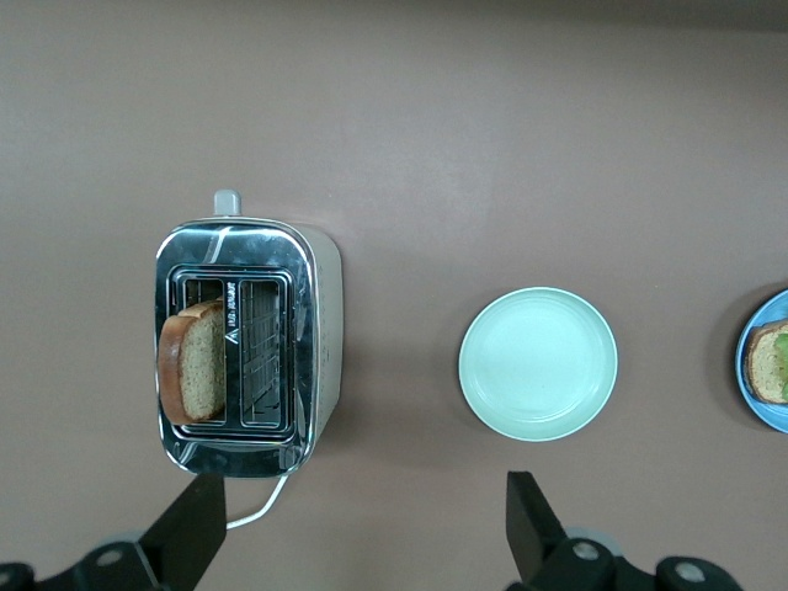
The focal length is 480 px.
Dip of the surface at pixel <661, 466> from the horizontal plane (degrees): 0
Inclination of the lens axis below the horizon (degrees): 84
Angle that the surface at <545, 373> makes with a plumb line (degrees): 89
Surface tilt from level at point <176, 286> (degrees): 6
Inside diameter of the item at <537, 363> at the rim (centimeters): 18.4
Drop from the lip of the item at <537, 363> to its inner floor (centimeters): 1.3
